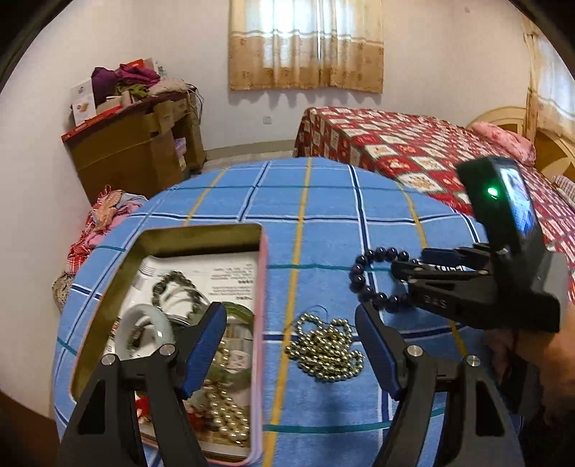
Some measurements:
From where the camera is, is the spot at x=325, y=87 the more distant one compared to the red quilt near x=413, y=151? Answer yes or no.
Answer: yes
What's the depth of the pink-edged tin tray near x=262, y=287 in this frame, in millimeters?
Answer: approximately 160 millimeters
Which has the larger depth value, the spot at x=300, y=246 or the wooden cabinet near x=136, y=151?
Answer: the wooden cabinet near x=136, y=151
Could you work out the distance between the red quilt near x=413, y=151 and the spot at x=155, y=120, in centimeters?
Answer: approximately 110.6 centimeters
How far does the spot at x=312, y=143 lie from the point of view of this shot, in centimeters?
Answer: approximately 114.4 centimeters
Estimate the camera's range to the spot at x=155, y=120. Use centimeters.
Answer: approximately 80.2 centimeters
